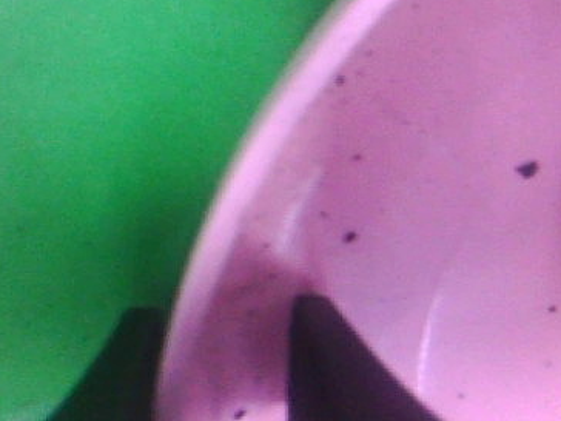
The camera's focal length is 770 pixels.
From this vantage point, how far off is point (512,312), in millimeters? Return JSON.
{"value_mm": 115}
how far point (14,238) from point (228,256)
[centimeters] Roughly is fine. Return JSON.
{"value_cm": 4}
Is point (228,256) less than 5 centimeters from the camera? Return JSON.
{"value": false}
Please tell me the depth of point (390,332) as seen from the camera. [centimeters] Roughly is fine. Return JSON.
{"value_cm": 11}
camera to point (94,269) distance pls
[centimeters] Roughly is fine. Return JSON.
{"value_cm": 12}
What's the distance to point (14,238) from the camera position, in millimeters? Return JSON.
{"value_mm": 117}
